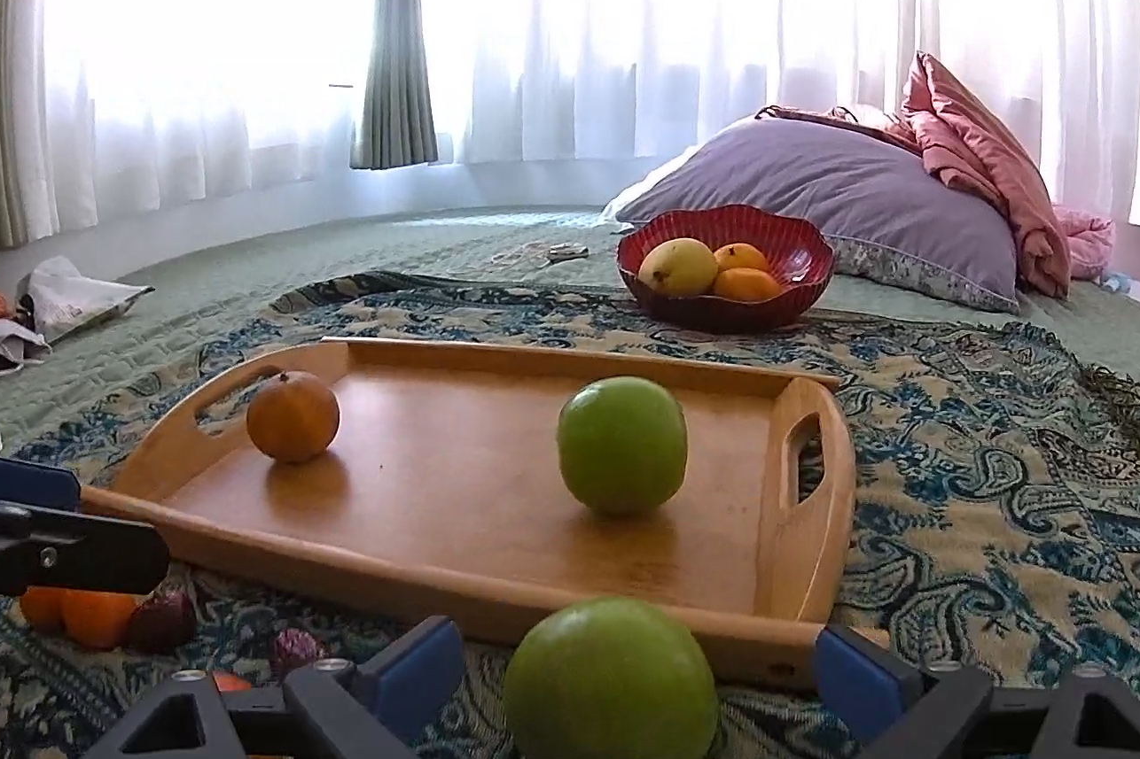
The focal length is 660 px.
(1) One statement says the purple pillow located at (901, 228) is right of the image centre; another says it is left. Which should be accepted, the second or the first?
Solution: The first.
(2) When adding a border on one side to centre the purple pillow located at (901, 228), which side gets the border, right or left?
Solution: Right.
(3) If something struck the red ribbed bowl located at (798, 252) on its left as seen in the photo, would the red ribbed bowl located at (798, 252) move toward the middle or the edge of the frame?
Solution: The edge.
